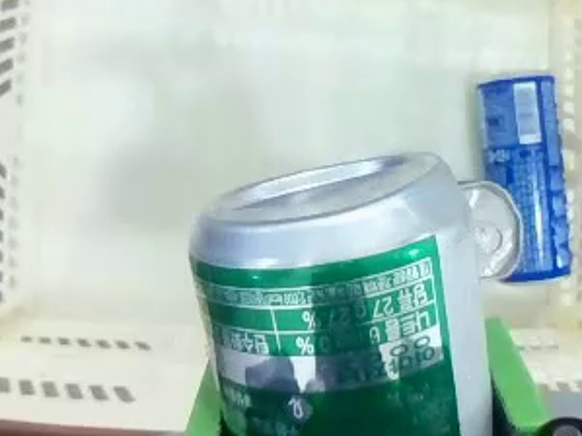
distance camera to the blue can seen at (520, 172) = 42 cm
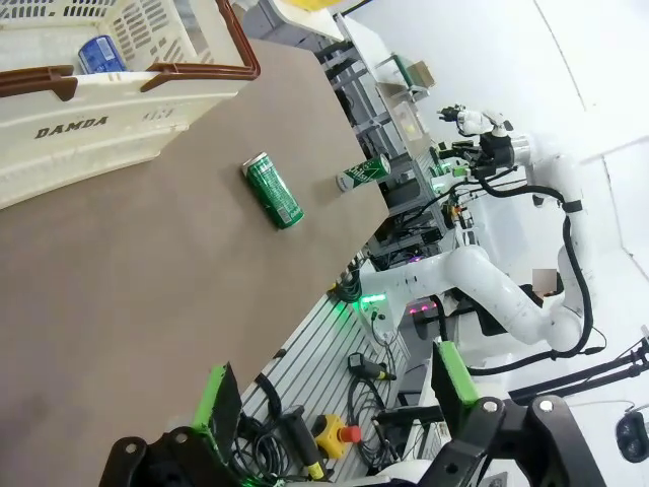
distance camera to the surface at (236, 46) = 35 cm
